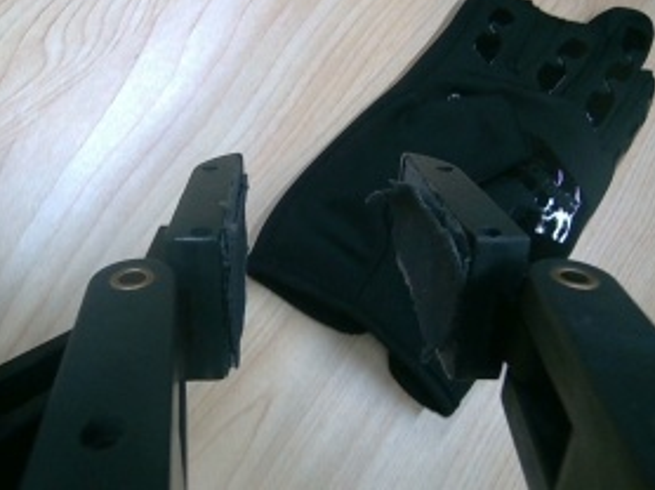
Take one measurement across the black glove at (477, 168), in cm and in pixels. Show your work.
True span ≈ 10.0 cm
Endpoints: (381, 98), (575, 240)
Apparent span = sqrt((575 - 381)^2 + (240 - 98)^2) = 240 px
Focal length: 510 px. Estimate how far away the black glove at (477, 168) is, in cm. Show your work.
Distance from the camera = focal length * true span / apparent span = 510 * 10.0 / 240 = 21.2 cm
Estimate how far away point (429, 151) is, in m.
0.208
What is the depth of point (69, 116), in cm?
20.2
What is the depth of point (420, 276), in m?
0.099
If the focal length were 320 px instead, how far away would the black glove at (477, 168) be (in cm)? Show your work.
Distance from the camera = focal length * true span / apparent span = 320 * 10.0 / 240 = 13.3 cm
